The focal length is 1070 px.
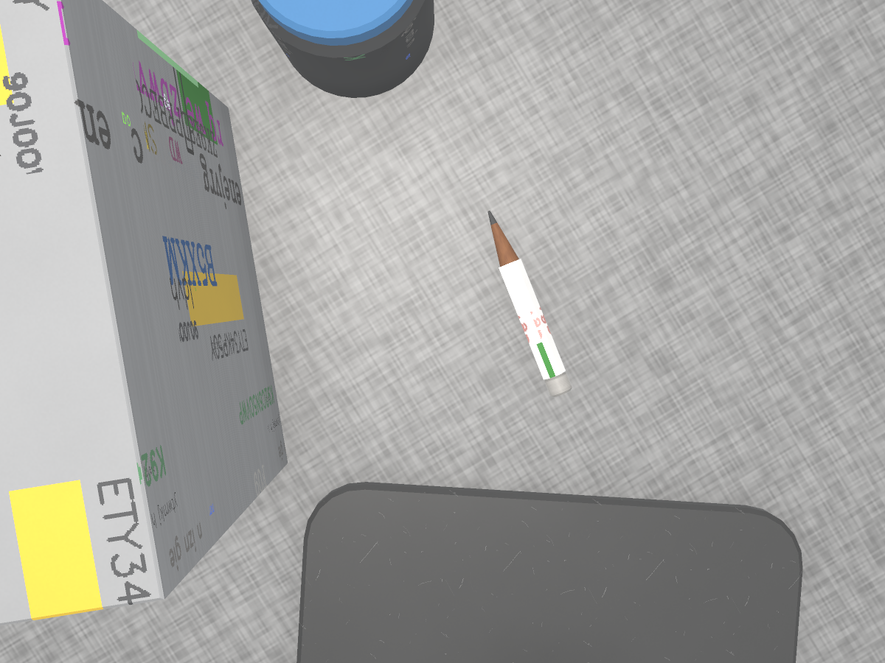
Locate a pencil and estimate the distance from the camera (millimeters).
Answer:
(530, 314), 465 millimeters

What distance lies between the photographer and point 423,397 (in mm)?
477

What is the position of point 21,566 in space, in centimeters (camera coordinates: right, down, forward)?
(-10.4, 5.8, 26.5)

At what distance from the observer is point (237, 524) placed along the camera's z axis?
18.85 inches

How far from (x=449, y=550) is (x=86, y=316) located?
247mm

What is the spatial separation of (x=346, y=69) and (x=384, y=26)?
0.039 m

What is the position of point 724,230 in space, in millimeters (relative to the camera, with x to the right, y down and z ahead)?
(125, -45, 474)

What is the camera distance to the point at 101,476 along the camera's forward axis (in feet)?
0.866

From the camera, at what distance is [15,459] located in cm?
26.4

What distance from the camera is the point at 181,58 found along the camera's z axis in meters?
0.471

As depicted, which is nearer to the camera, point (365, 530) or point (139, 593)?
point (139, 593)

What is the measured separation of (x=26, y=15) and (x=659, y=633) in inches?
14.02

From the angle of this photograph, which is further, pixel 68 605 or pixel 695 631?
pixel 695 631

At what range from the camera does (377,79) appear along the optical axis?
17.09 inches

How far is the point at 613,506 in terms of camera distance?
468mm

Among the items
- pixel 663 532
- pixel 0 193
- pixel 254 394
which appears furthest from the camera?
pixel 663 532

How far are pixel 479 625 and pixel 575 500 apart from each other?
69mm

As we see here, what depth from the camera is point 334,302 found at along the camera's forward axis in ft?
1.559
